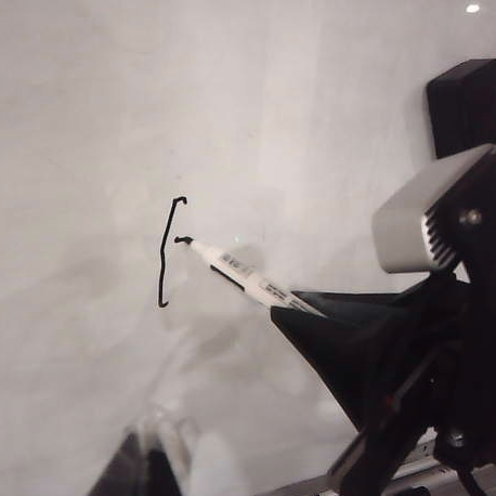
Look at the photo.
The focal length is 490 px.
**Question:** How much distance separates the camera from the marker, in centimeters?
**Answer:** Roughly 30.3 cm.

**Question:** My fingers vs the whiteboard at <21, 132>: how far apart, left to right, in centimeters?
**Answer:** Left 8.3 cm.

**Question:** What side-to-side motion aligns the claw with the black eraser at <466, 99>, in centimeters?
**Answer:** Right 20.8 cm.

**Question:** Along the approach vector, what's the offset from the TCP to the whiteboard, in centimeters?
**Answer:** Roughly 19.9 cm.

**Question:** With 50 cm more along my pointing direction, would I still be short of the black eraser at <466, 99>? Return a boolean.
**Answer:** False

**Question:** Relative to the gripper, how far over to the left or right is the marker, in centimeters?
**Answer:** Right 2.9 cm.

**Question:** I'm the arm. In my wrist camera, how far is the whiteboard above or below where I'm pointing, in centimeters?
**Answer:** Up 0.7 cm.

